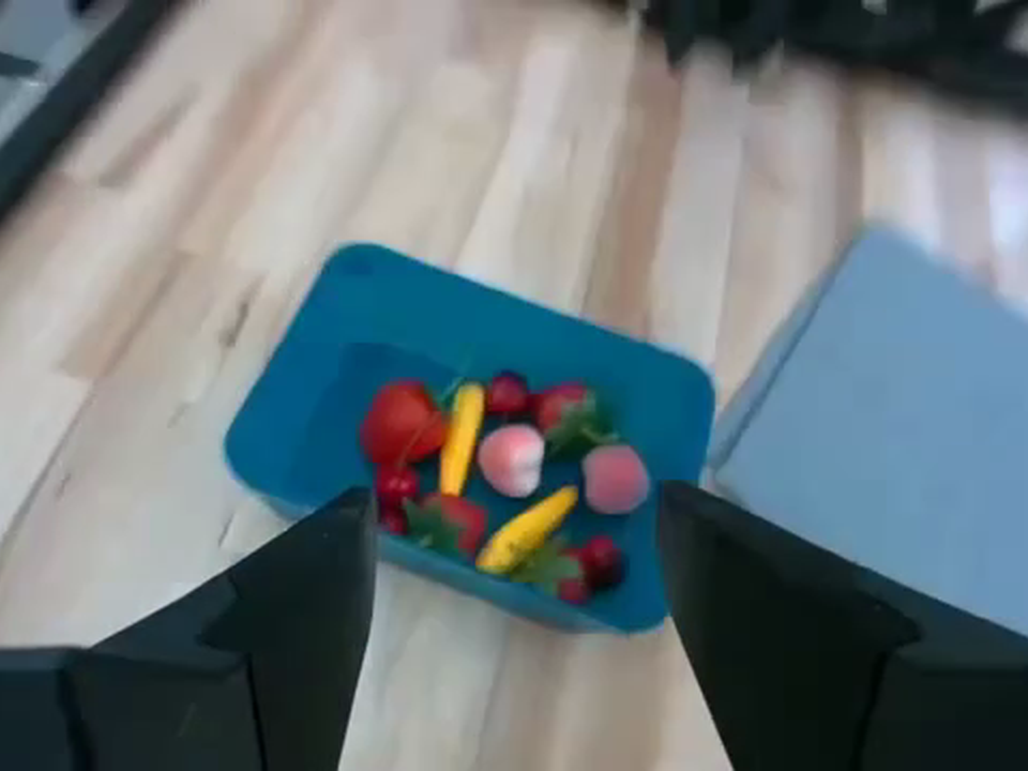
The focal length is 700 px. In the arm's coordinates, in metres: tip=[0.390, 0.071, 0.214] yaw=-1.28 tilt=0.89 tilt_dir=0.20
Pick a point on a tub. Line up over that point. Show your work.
Tub: at (315, 386)
Spot straight below the gripper: (417, 695)
Offset right in the image ≈ -0.055 m
Offset up in the image ≈ 0.137 m
Image right, in the arm's axes = (cos(yaw), sin(yaw)) = (cos(-1.28), sin(-1.28)) = (0.287, -0.958)
Image up, in the arm's axes = (-sin(yaw), cos(yaw)) = (0.958, 0.287)
Move = offset right × image right + offset up × image up = -0.055 × (0.287, -0.958) + 0.137 × (0.958, 0.287) = (0.115, 0.092) m
New position = tip + move = (0.390, 0.071) + (0.115, 0.092) = (0.505, 0.163) m
Distance to move = √(0.115² + 0.092²) = 0.147 m
Lined up before moving (within 0.02 m)? 0.147 ≥ 0.02, so no
